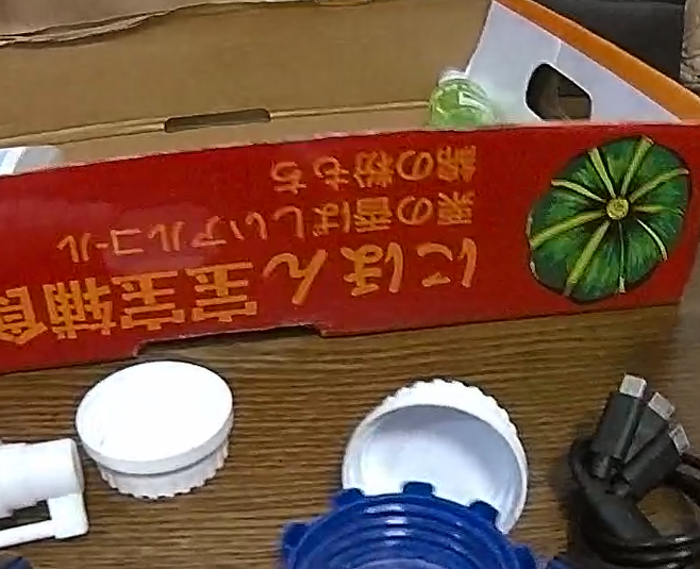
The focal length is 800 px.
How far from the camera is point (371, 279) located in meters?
0.24

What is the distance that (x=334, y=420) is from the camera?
22.2 cm

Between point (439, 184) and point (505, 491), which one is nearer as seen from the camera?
point (505, 491)

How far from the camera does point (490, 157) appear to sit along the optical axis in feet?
0.74

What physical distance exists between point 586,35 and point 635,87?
0.05m

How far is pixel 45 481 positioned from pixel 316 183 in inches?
4.27

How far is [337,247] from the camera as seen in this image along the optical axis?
0.773ft

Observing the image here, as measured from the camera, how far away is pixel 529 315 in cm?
26.1

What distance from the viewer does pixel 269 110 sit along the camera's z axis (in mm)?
441

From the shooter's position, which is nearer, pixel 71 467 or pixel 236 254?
pixel 71 467

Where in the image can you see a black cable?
(652,501)

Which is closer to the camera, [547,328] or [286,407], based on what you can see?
[286,407]

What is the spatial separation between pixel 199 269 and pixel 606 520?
0.13 metres

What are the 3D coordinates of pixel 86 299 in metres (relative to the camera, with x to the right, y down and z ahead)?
(-0.079, 0.004, 0.230)

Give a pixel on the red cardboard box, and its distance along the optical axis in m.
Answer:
(221, 283), 0.235 m

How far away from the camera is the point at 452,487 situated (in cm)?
16.9

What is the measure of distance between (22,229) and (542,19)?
27.0cm

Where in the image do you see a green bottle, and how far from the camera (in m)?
(461, 102), 0.360 m

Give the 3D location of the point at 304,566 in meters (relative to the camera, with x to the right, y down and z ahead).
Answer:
(-0.009, 0.056, 0.151)

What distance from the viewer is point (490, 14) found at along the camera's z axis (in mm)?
424
